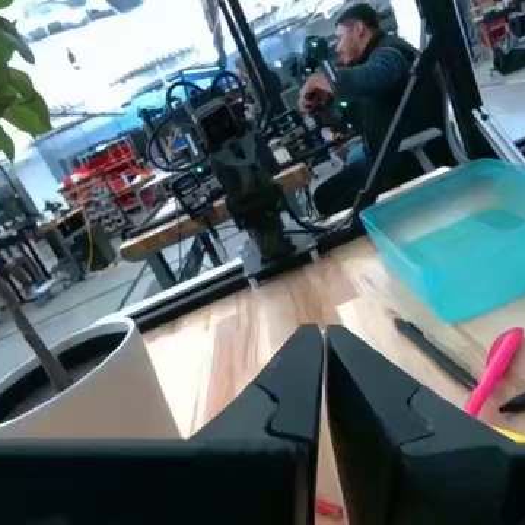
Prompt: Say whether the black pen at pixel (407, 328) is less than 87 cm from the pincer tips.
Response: Yes.

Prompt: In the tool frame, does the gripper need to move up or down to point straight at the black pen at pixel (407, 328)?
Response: Down.

